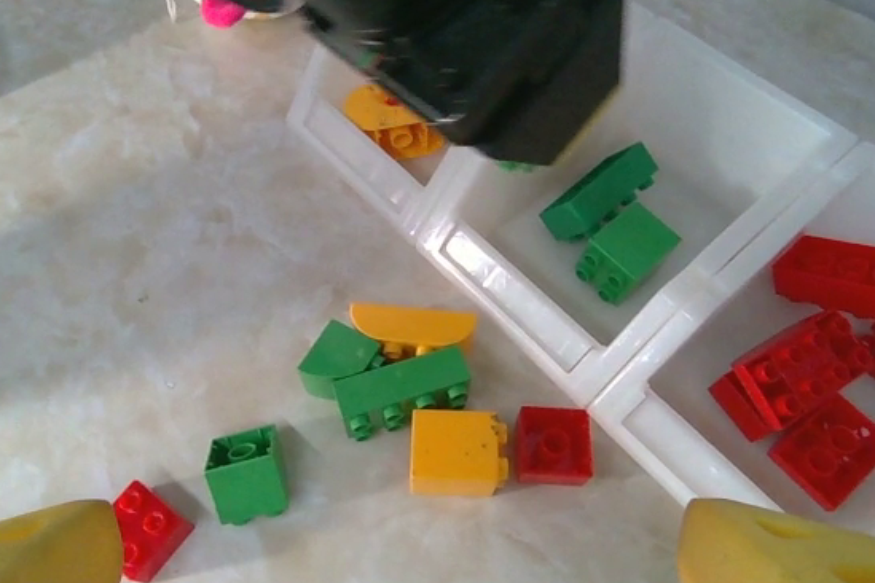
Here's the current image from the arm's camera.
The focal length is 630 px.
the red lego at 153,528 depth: 11 inches
